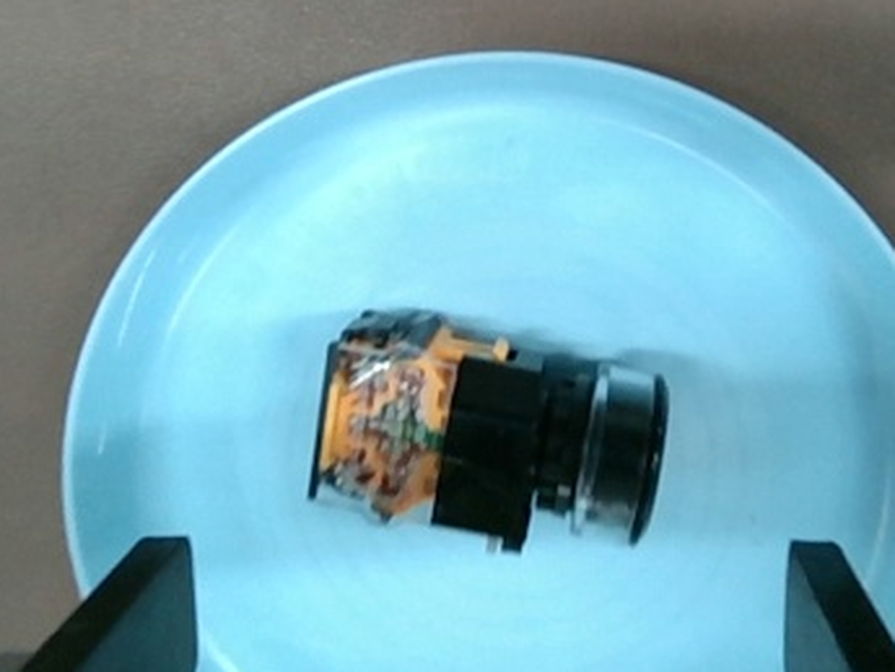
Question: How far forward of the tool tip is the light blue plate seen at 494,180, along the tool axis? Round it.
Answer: 5 cm

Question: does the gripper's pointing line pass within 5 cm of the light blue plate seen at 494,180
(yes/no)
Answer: No

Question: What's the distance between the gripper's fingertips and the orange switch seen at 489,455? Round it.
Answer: 3 cm

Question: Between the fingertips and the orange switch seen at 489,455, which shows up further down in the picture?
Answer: The fingertips

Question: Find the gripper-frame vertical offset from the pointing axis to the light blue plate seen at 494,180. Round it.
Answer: Up 7 cm

